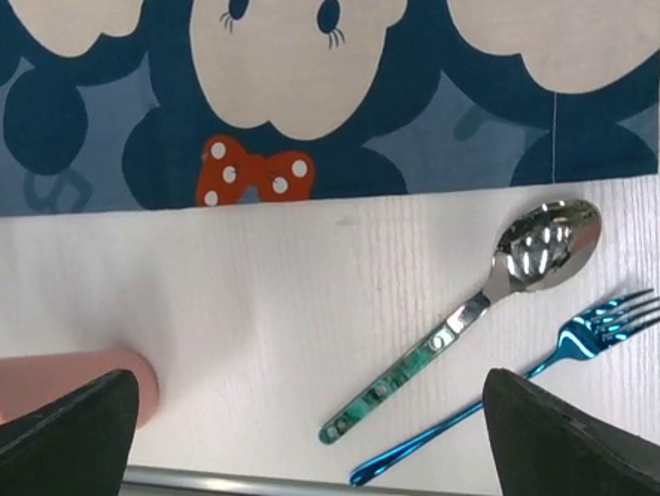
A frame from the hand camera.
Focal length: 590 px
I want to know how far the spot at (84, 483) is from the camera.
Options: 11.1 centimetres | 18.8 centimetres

11.1 centimetres

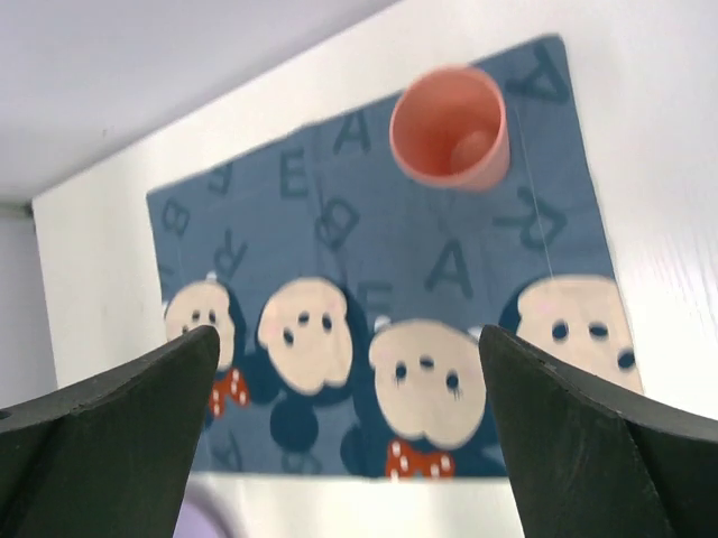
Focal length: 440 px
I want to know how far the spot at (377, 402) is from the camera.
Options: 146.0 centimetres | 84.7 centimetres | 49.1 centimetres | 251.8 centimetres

49.1 centimetres

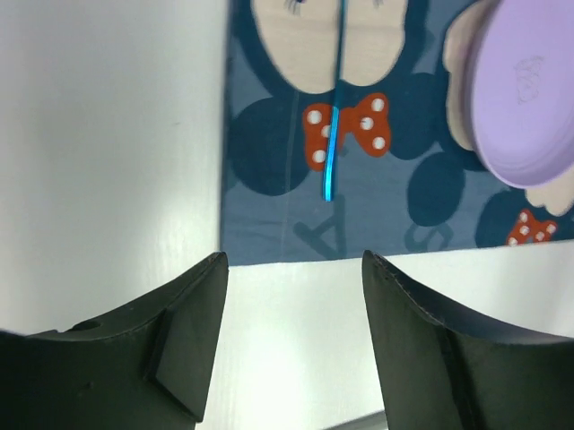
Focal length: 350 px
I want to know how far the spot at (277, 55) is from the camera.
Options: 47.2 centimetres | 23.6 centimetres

23.6 centimetres

